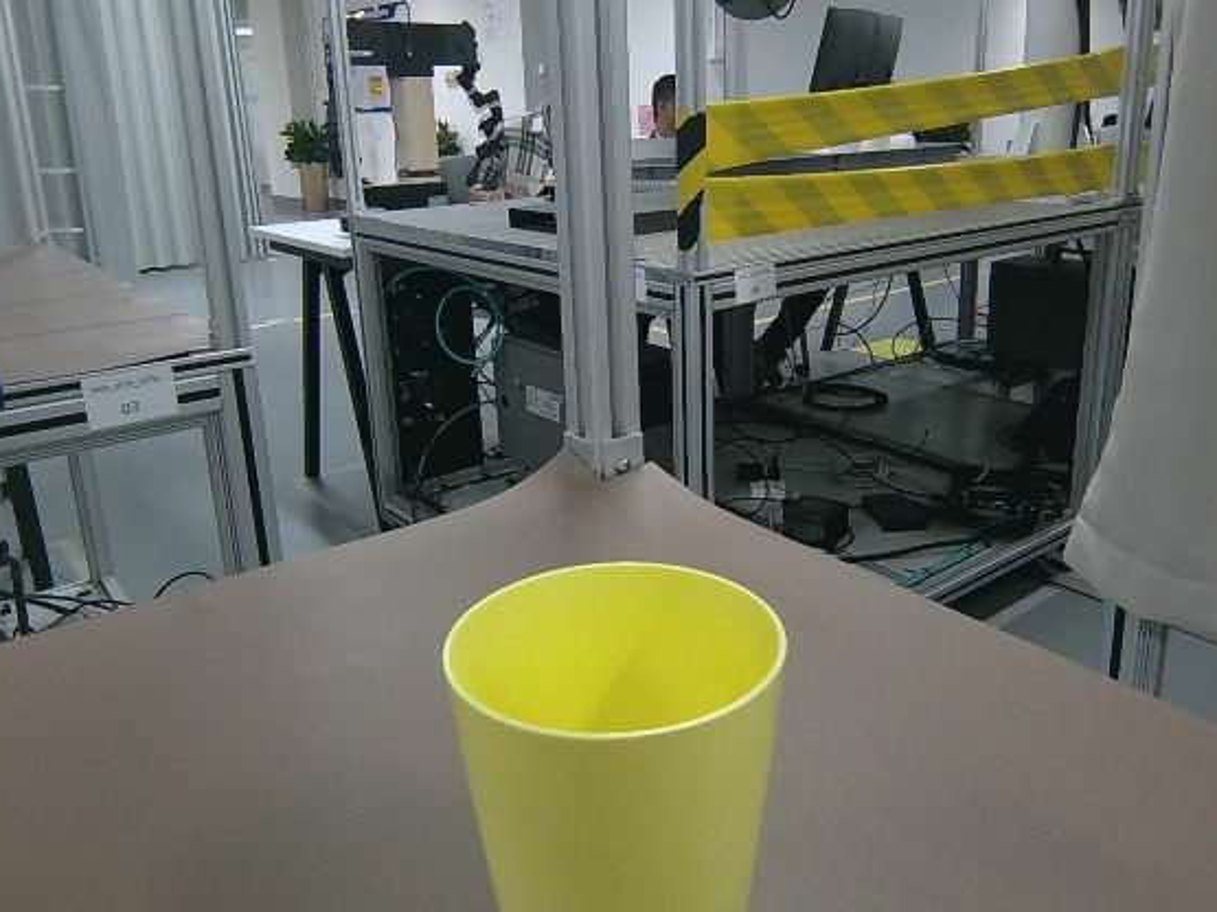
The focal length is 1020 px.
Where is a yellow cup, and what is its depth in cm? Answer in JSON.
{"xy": [617, 682], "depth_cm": 28.7}
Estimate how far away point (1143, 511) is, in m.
0.885
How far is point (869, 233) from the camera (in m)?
1.677
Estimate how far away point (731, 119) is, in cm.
143.5
